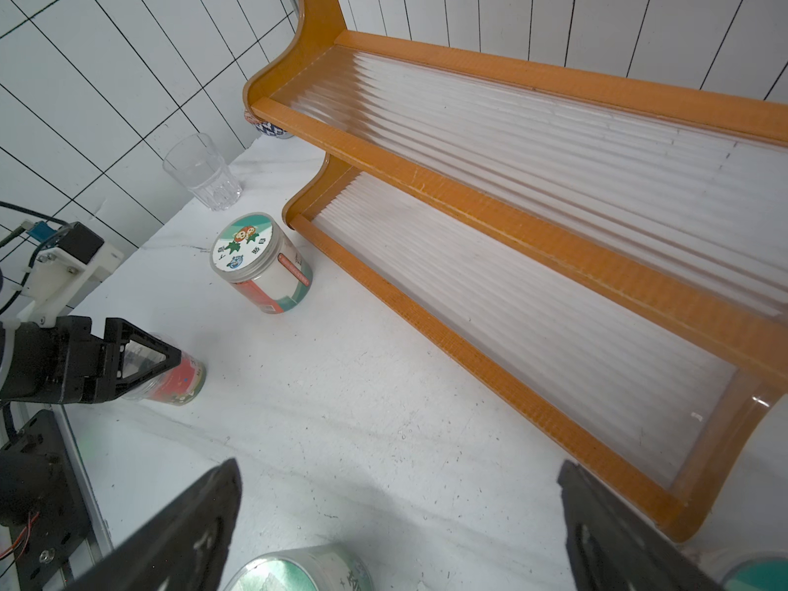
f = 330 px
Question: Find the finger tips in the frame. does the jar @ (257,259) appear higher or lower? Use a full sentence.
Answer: In the frame, the jar @ (257,259) appears higher than the finger tips.

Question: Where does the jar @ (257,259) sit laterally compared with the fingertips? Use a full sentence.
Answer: Lining my fingers up with the jar @ (257,259) takes a sideways move of 6.0 inches to the left.

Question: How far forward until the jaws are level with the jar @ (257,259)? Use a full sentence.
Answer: The forward offset of the jar @ (257,259) from the gripper's fingertips along the gripper's axis is 10.6 inches.

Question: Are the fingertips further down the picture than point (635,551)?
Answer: No.

